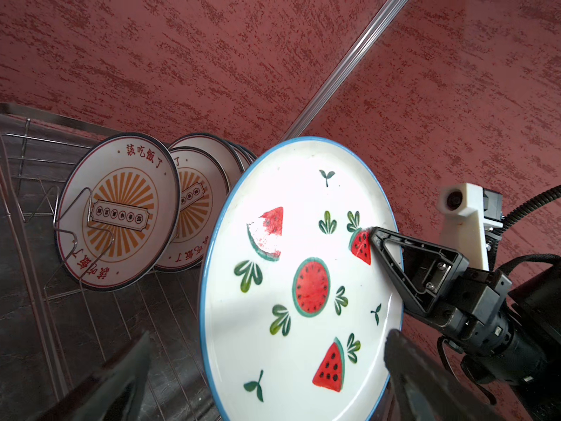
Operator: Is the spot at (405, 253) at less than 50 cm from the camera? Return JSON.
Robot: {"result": true}
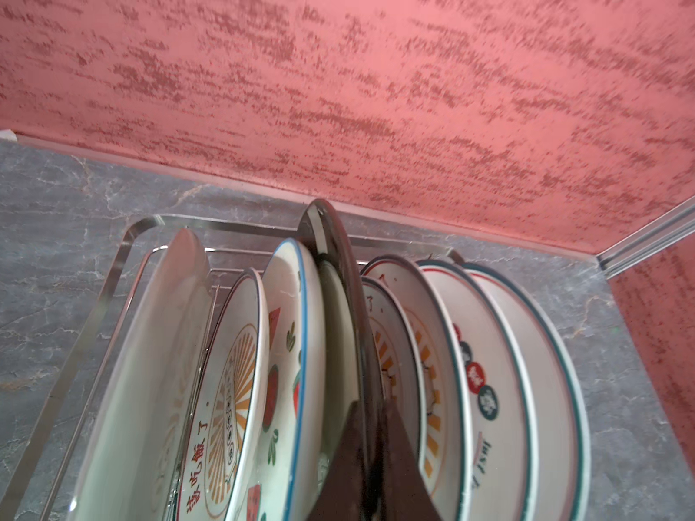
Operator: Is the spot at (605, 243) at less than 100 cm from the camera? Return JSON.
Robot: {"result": true}
